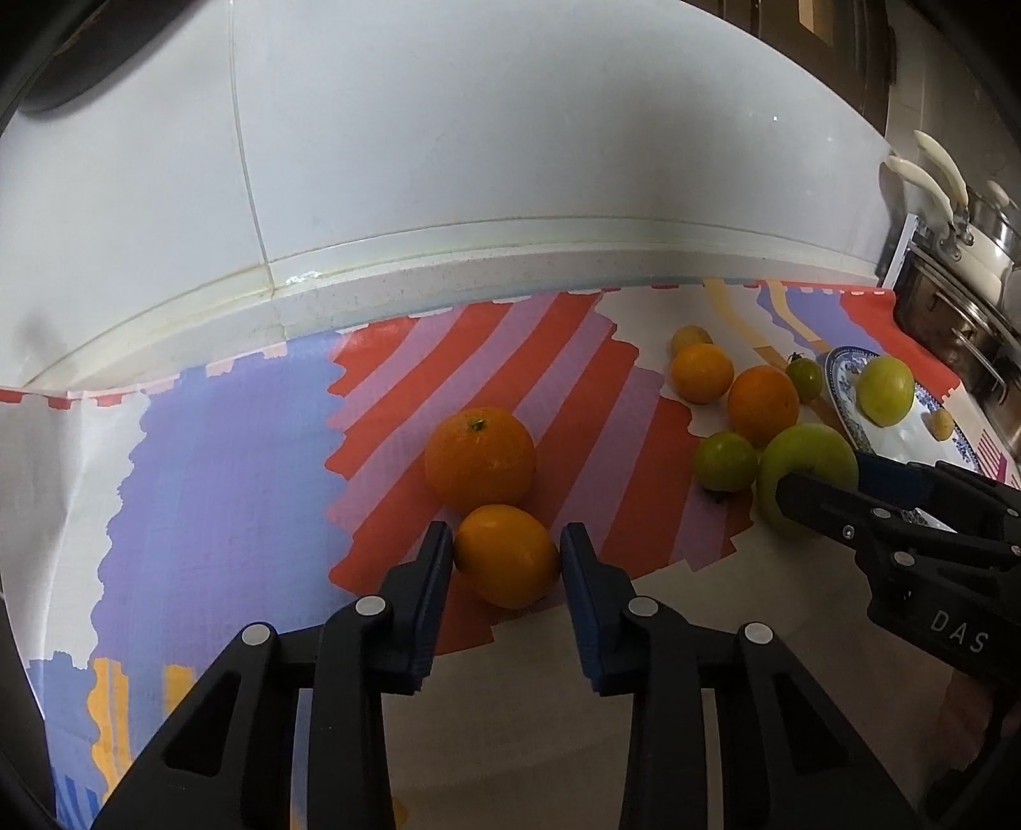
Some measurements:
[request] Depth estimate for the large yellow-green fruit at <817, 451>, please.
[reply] 0.116 m.
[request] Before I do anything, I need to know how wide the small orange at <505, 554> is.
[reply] 0.033 m.
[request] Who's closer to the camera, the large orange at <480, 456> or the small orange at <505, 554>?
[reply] The small orange.
